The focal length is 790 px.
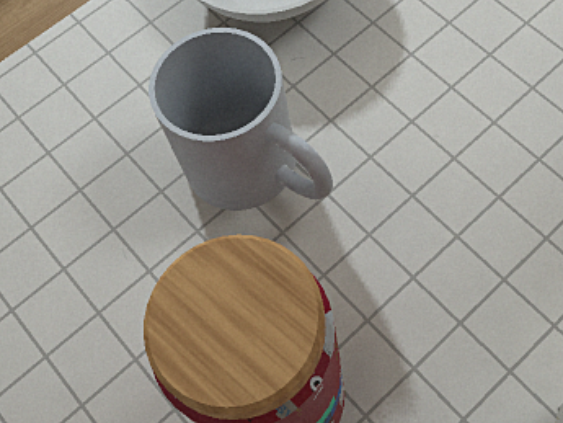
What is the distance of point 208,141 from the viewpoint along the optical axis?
382 mm

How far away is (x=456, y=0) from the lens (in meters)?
0.50

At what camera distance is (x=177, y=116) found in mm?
441

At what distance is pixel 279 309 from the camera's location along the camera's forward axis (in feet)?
0.92

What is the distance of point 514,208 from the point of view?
0.44 m

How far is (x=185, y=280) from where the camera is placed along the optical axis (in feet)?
0.95

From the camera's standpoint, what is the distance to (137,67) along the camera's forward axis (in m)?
0.51

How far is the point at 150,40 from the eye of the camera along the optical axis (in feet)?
1.69
